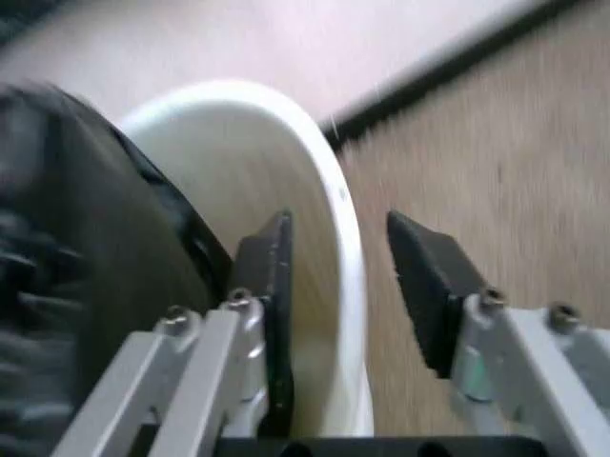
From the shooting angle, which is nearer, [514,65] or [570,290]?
[570,290]

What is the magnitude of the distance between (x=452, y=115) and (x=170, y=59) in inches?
16.91

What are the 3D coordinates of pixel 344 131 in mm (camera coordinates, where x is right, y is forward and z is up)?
(69, 503, 119)

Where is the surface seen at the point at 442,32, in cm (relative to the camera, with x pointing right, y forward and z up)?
(20.7, 45.1, 21.7)

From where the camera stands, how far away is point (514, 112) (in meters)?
0.48

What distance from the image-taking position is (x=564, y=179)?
0.41m

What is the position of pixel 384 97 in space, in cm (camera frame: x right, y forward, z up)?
(13.0, 48.8, 15.6)

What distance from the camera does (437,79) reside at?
0.50 m

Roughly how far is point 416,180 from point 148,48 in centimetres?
38.8

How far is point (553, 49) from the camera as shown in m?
0.50

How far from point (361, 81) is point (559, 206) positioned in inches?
11.48

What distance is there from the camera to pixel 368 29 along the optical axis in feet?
1.37

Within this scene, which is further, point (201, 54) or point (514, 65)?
point (514, 65)

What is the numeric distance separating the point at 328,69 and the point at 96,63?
11.23 inches

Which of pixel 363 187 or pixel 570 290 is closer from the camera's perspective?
pixel 570 290

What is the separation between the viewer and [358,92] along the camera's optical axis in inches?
18.54

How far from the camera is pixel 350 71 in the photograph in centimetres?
44.7

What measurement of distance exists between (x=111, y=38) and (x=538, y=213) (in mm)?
546

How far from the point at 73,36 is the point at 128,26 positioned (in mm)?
56

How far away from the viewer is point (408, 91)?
1.626ft

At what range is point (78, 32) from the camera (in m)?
0.33
